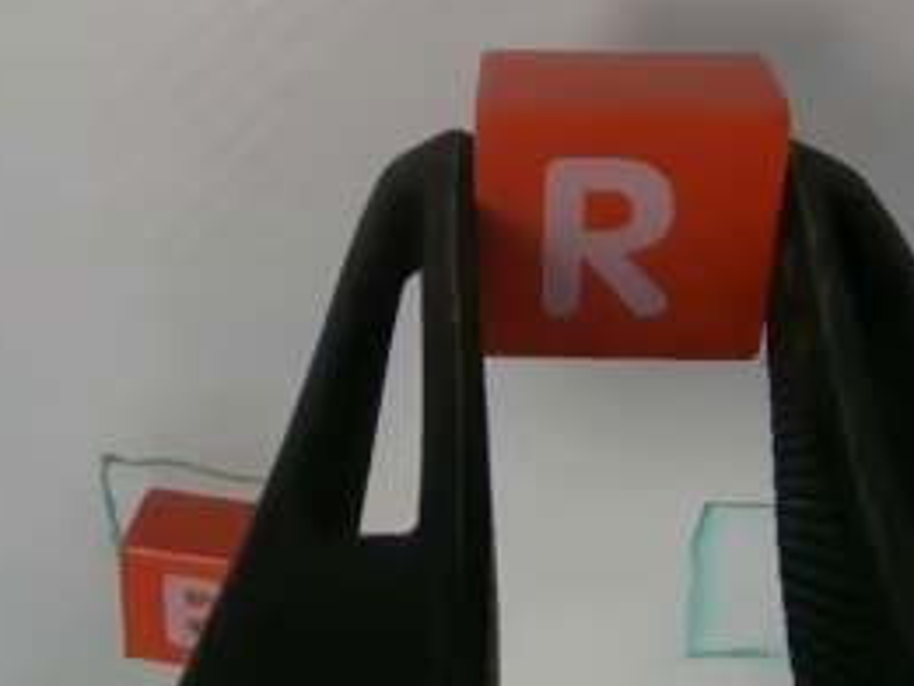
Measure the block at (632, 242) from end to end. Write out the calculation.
Actual size ≈ 3.0 cm
Edges: (632, 54), (632, 355)
Size in pixels = 355 − 54 = 301 px
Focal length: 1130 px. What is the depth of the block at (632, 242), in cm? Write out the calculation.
Distance from the camera = focal length × actual size ÷ size in pixels = 1130 × 3.0 ÷ 301 = 11.3 cm
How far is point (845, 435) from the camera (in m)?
0.082
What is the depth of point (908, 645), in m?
0.066
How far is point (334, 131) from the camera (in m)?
0.172
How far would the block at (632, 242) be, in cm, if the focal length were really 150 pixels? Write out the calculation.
Distance from the camera = focal length × actual size ÷ size in pixels = 150 × 3.0 ÷ 301 = 1.5 cm
